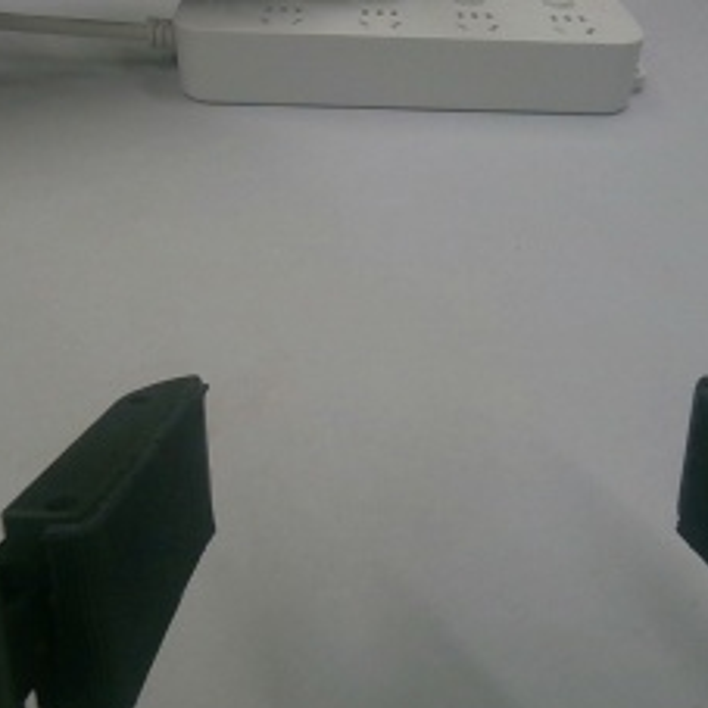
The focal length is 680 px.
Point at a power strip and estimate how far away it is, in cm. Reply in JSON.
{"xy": [516, 54], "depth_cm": 28.1}
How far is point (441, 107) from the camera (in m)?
0.29
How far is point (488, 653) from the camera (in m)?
0.13
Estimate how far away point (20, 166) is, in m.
0.25
